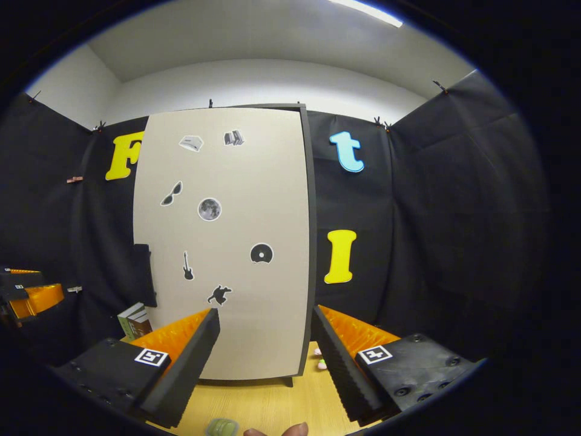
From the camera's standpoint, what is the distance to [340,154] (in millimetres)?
807

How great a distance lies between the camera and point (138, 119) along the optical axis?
58.9 cm

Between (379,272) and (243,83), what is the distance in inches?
54.32

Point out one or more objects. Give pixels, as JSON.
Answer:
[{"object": "books", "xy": [135, 321]}]

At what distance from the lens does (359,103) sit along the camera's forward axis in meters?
1.003

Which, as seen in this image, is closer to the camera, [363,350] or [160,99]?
[363,350]

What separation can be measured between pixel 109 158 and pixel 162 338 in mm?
928

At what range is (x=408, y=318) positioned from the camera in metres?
0.724

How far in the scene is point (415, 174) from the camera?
2.594 ft

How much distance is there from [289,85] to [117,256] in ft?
4.349

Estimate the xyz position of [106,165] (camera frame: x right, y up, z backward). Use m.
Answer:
(-0.781, 0.274, -0.522)

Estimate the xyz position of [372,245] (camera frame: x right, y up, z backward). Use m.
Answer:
(0.394, -0.144, -0.859)

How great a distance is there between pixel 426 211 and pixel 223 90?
48.99 inches

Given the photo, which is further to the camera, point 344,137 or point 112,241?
point 344,137

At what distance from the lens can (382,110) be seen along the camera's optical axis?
105.7cm

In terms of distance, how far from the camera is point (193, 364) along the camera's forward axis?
0.065 meters

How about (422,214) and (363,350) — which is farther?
(422,214)

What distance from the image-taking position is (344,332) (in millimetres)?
95
